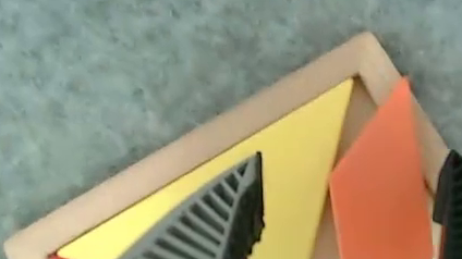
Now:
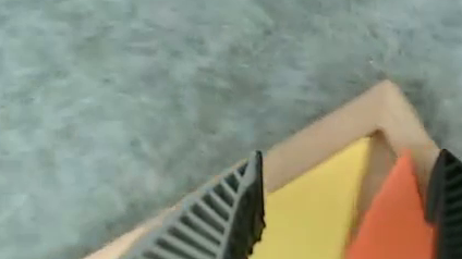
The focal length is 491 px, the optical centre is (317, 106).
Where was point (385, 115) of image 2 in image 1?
[364, 63]
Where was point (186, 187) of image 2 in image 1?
[182, 131]
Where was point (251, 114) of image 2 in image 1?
[243, 67]
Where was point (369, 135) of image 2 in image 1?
[349, 80]
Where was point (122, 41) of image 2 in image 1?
[128, 4]
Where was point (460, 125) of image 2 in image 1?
[434, 75]
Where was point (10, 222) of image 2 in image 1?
[21, 167]
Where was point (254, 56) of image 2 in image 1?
[247, 15]
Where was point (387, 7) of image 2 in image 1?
out of view
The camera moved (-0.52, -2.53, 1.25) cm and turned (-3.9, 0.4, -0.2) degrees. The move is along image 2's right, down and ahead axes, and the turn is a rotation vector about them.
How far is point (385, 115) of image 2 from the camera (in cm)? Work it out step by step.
In image 1: (364, 63)
Lens distortion: small
With the camera's turn undone = (364, 63) rotated by (3.9, -0.4, 0.2) degrees = (361, 29)
Shift in y = 29 − 115 = -86 px
Pixels from centre = 29 − 106 = -77 px
Depth = (focal length × move down − pixels from centre × move ahead) ÷ shift = (491 × (-2.53) − (-77) × 1.25) ÷ (-86) = (-1242.23 − (-96.25)) ÷ (-86) = -1145.98 ÷ (-86) = 13.3 cm
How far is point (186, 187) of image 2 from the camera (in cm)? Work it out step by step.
In image 1: (182, 131)
Lens distortion: small
With the camera's turn undone = (182, 131) rotated by (3.9, -0.4, 0.2) degrees = (178, 97)
Shift in y = 97 − 187 = -90 px
Pixels from centre = 97 − 106 = -9 px
Depth = (focal length × move down − pixels from centre × move ahead) ÷ shift = (491 × (-2.53) − (-9) × 1.25) ÷ (-90) = (-1242.23 − (-11.25)) ÷ (-90) = -1230.98 ÷ (-90) = 13.7 cm
